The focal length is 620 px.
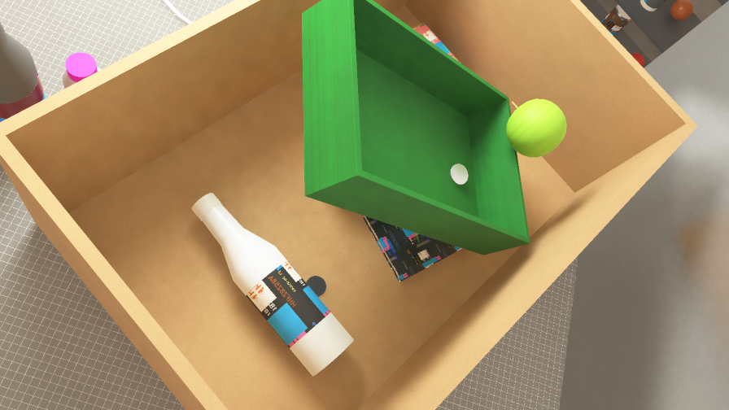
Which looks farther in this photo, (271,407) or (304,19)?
(271,407)

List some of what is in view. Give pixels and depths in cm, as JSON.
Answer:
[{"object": "coin", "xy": [316, 285], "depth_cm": 74.3}, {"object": "bottle", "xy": [276, 289], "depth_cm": 66.9}, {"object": "bin", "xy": [405, 131], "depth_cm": 68.0}]

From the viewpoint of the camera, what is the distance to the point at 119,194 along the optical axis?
715mm

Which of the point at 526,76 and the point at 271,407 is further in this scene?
the point at 526,76

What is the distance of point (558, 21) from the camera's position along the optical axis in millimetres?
756

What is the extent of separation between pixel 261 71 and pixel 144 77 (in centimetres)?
20.6

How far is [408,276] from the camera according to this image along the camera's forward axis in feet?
2.54

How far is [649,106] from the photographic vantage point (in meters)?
0.73

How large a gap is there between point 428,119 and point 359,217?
0.16 m

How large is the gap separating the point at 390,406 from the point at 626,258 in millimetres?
478

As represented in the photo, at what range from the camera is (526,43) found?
0.81 metres

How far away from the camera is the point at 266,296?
2.194 feet

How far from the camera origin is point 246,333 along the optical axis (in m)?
0.70

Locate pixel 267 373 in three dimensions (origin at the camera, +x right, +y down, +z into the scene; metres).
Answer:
(-0.108, 0.188, 0.692)

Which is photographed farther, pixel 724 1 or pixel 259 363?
pixel 724 1

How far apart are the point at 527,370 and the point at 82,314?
53.1 cm

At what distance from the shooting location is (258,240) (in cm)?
69.2

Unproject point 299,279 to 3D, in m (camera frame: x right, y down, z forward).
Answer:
(-0.073, 0.082, 0.688)
